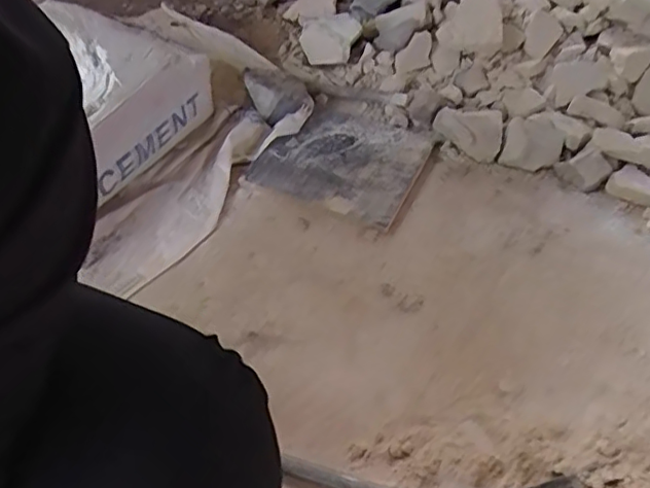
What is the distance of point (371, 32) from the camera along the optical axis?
3.755ft

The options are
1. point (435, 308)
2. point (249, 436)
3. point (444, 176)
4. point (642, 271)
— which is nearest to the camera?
point (249, 436)

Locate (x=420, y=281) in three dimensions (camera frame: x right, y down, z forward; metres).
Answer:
(0.131, 0.052, 0.850)

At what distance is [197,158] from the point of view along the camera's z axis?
0.99m

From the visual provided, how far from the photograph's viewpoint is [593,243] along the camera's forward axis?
94.2 centimetres

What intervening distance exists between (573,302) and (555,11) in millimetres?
601

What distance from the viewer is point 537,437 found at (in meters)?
0.71

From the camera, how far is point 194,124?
1.07 metres

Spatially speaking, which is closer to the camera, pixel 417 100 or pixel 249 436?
pixel 249 436

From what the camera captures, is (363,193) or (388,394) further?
(363,193)

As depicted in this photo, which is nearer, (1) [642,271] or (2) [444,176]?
(1) [642,271]

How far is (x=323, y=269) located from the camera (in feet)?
2.84

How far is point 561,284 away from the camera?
34.90 inches

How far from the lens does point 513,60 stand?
1090mm

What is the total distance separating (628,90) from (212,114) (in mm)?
750

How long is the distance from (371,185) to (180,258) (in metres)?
0.31

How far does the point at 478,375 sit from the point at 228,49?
0.74m

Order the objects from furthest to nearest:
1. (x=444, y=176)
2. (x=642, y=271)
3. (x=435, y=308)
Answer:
(x=444, y=176) → (x=642, y=271) → (x=435, y=308)

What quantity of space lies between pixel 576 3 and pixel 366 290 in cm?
74.0

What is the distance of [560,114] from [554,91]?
0.05 meters

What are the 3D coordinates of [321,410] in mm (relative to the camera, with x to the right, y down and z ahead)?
(-4, 195, 723)

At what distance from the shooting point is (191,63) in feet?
3.16

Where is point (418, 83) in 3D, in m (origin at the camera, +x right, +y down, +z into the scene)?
(0.167, -0.287, 1.105)
